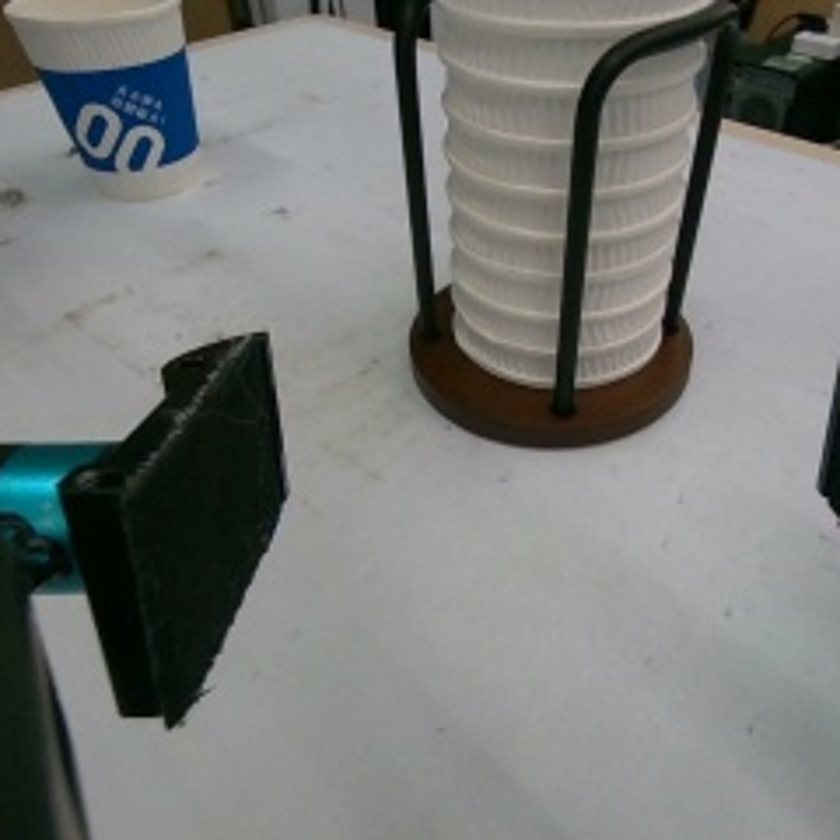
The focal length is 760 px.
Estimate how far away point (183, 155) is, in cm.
40.7
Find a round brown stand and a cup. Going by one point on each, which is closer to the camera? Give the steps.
Round brown stand: pixel (502, 411), depth ≈ 25.4 cm
Cup: pixel (103, 43), depth ≈ 35.0 cm
Comparison: 25.4 < 35.0
Closer: round brown stand
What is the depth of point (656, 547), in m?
0.22
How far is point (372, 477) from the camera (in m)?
0.25
